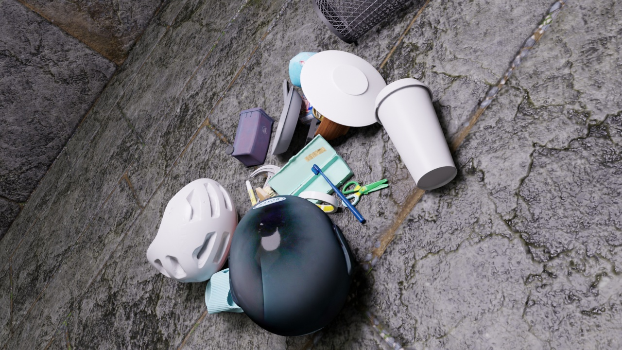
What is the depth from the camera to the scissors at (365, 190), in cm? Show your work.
Edge pixels: (348, 199), (384, 178)
Real size parallel to the image plane ~ 9.5 cm
Size in pixels = sqrt((384 - 348)**2 + (199 - 178)**2) = 42 px
Focal length ~ 450 px
Depth = focal length * real size / size in pixels = 450 * 9.5 / 42 = 101.8 cm
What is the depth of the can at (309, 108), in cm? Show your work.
Edge pixels: (301, 96), (322, 119)
Real size parallel to the image plane ~ 8.8 cm
Size in pixels = sqrt((322 - 301)**2 + (119 - 96)**2) = 31 px
Depth = focal length * real size / size in pixels = 450 * 8.8 / 31 = 127.7 cm
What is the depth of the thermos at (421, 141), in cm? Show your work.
Edge pixels: (396, 80), (433, 189)
Real size parallel to the image plane ~ 24.0 cm
Size in pixels = sqrt((433 - 396)**2 + (189 - 80)**2) = 115 px
Depth = focal length * real size / size in pixels = 450 * 24.0 / 115 = 93.9 cm
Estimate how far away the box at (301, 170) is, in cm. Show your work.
Edge pixels: (277, 194), (332, 146)
Real size parallel to the image plane ~ 17.9 cm
Size in pixels = sqrt((332 - 277)**2 + (194 - 146)**2) = 73 px
Depth = focal length * real size / size in pixels = 450 * 17.9 / 73 = 110.3 cm
